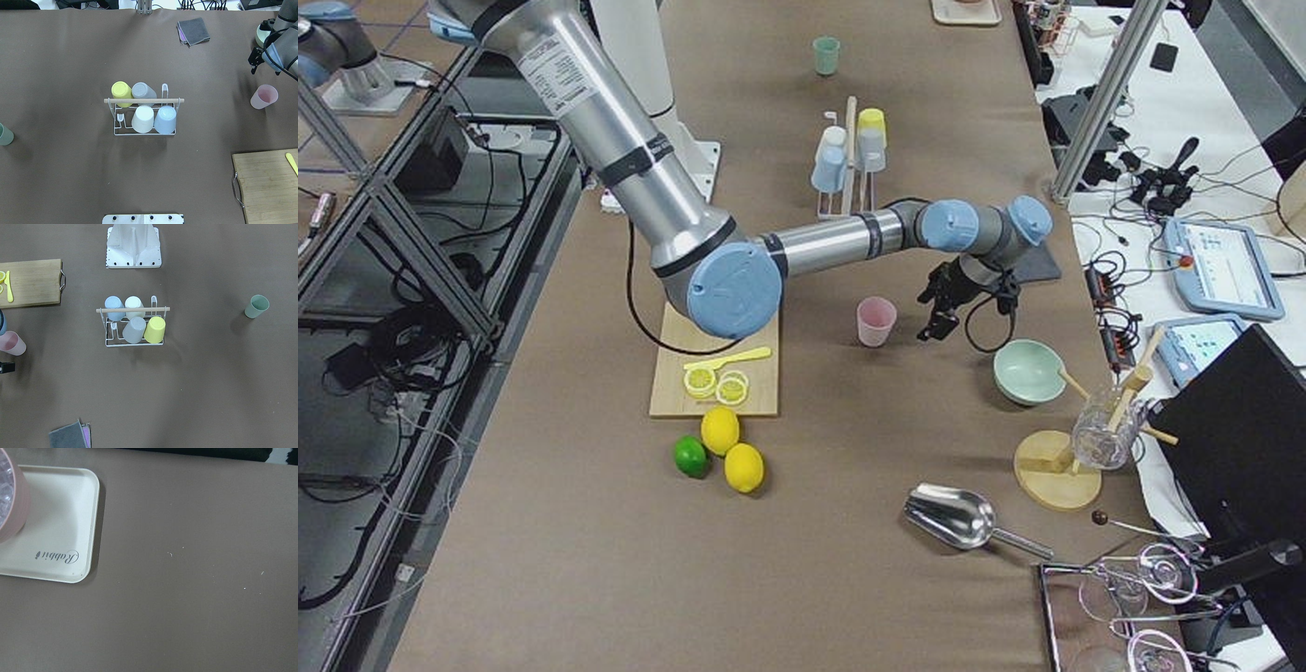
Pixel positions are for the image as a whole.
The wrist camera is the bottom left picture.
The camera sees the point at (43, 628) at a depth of 419 mm.
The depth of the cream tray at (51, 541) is 416 mm.
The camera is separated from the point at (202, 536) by 399 mm.
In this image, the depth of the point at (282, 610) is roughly 381 mm.
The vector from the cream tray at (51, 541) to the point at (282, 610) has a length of 443 mm.
